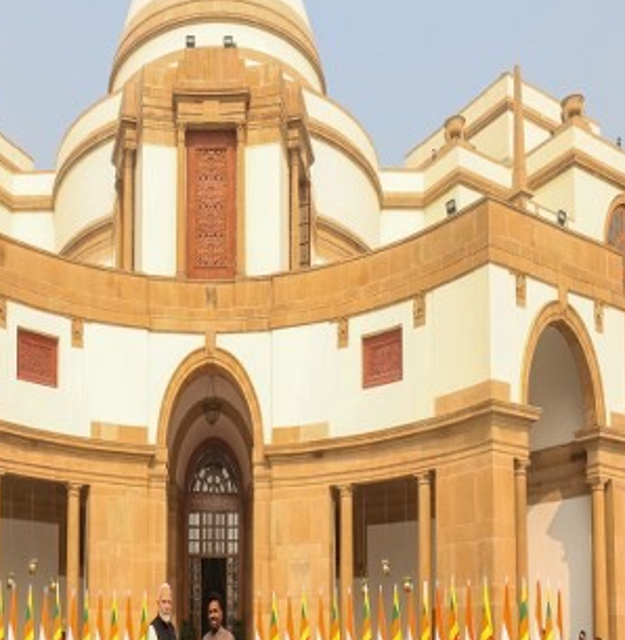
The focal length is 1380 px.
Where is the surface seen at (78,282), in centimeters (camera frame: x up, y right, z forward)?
(74, -458, 2691)

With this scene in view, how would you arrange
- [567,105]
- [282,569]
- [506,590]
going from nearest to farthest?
[506,590] → [282,569] → [567,105]

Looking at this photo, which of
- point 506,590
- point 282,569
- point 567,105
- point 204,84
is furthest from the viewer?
point 567,105

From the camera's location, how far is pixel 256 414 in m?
27.8

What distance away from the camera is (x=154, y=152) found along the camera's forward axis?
32.2 m

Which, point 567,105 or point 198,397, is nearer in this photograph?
point 198,397

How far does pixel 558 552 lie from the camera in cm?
2690

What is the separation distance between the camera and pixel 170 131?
106ft

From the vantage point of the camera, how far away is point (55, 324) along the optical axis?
26348 millimetres

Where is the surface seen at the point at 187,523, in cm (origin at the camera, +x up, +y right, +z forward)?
(-477, -293, 3241)

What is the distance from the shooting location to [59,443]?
25.7 m

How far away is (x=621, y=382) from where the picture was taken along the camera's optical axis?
2628 centimetres

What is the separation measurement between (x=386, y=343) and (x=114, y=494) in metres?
6.05

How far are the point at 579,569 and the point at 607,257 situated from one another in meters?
5.93

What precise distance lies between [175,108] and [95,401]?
28.3 ft

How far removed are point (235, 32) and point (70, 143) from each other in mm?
5653

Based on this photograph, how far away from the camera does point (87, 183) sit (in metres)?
37.0

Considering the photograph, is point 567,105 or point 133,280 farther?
point 567,105

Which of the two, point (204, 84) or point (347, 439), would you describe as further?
point (204, 84)

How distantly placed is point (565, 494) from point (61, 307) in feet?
33.7

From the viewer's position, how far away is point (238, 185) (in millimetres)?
32054

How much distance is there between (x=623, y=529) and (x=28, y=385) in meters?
11.2

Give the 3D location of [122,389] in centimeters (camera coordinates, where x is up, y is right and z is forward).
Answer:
(-137, -376, 2727)
